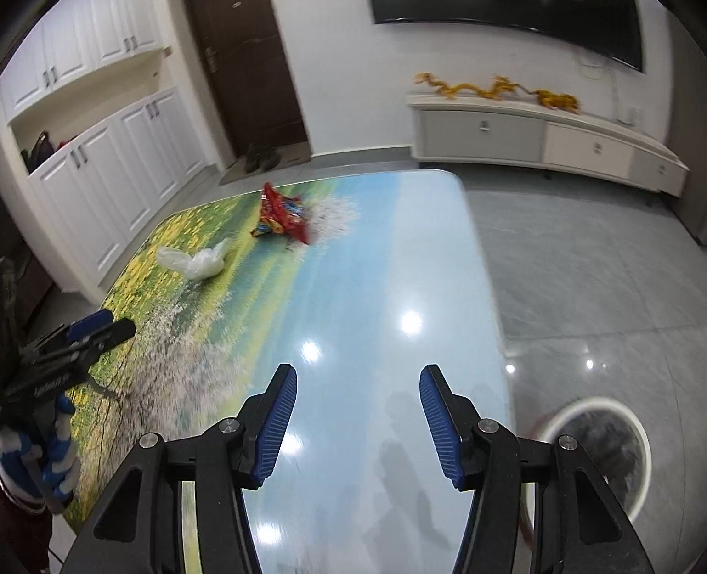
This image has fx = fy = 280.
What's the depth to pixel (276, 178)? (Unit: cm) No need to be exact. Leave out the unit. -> 169
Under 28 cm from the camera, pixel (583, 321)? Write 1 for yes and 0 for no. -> 0
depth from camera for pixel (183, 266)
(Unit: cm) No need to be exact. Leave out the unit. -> 29
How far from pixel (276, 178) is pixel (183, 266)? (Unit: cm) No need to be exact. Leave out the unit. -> 158
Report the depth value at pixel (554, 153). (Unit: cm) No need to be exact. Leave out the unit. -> 99
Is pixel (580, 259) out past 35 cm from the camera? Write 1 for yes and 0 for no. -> 1
